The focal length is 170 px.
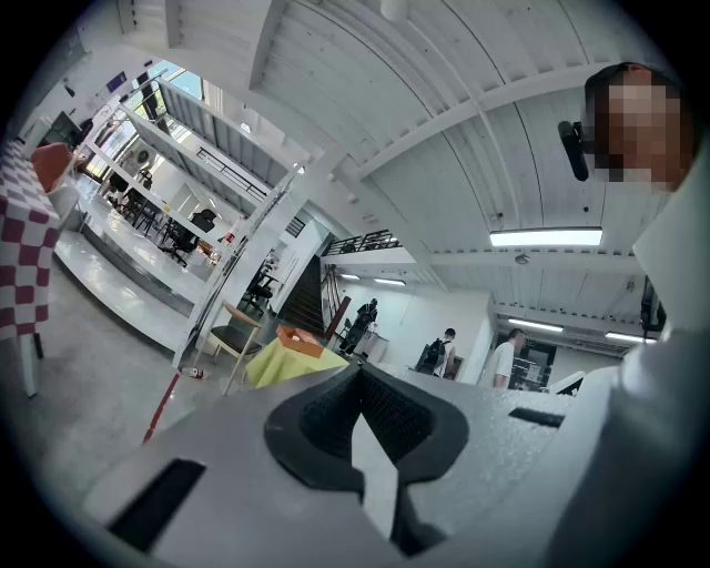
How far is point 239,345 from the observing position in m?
1.097

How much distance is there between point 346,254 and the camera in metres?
5.870

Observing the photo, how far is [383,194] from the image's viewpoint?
2.369 meters

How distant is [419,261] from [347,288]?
12.624ft

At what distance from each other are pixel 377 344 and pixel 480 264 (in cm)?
304.3

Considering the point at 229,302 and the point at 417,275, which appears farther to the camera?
the point at 417,275

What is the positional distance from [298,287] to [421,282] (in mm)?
3227

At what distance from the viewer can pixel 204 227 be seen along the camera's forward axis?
2.340 metres

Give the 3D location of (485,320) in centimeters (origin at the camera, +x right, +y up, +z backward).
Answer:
(276.4, -82.3, -305.3)

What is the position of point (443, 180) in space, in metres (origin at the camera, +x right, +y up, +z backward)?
(1.028, 1.221, -1.694)

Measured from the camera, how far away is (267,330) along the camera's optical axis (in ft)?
7.966

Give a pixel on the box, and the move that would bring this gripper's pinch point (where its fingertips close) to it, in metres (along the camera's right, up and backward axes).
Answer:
(298, 341), offset (-0.356, -0.301, -0.831)

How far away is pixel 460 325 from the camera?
3.227 metres

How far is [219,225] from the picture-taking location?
17.610 feet

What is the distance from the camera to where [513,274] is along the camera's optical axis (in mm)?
2339

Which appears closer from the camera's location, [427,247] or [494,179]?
[494,179]

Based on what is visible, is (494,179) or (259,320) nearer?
(494,179)

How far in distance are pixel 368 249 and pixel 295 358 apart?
5.006 metres
